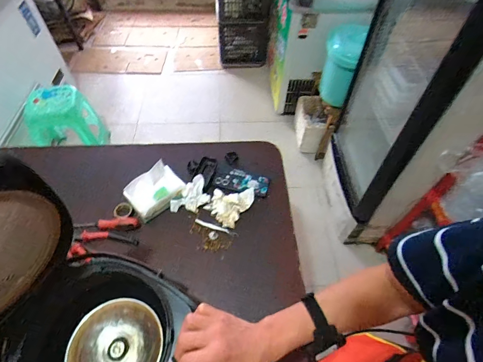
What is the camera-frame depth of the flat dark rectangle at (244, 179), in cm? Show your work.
Opposite edges: (214, 176), (268, 189)
Real size across the view: about 16.2 cm
Size in the image = sqrt((268 - 214)^2 + (189 - 176)^2) = 56 px
Focal length: about 290 px
Distance from the camera = focal length * real size / size in the image = 290 * 16.2 / 56 = 83.9 cm
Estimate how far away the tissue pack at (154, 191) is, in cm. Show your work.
Opposite edges: (132, 207), (176, 174)
Real size across the view: about 14.5 cm
Size in the image = sqrt((176 - 132)^2 + (207 - 174)^2) = 55 px
Distance from the camera = focal length * real size / size in the image = 290 * 14.5 / 55 = 76.5 cm
